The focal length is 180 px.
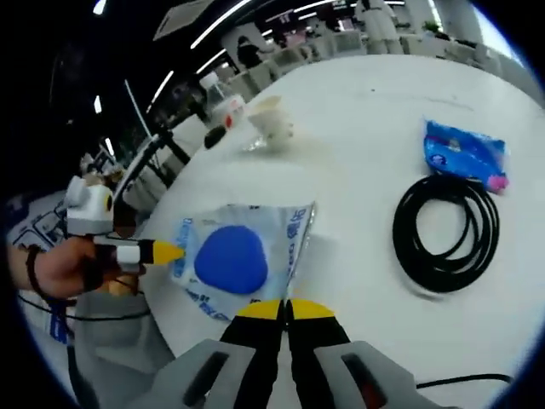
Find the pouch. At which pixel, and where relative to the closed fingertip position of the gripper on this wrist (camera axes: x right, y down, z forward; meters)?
(230, 258), offset (-0.063, -0.010, 0.049)

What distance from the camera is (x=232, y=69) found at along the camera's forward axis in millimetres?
3266

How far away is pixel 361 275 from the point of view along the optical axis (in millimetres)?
133

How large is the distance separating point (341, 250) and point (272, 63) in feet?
9.515

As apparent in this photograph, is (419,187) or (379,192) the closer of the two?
(419,187)

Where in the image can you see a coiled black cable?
(447, 230)

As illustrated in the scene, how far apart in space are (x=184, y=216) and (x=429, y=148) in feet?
1.364

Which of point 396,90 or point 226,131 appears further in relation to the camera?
point 226,131

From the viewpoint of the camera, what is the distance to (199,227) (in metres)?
0.236

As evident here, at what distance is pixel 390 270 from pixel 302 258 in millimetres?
82

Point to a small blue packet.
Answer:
(464, 152)

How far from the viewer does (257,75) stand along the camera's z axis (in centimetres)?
245.1

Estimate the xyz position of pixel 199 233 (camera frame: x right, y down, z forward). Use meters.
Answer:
(-0.112, 0.026, 0.232)

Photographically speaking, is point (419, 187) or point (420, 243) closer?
point (420, 243)

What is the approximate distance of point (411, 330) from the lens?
0.087 m

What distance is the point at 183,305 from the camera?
203 mm

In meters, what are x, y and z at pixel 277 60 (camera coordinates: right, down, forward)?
(-0.054, -2.238, 1.927)

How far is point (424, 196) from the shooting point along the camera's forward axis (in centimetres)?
12.8

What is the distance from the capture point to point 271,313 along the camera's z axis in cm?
8.2

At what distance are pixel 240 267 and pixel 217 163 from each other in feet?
0.983
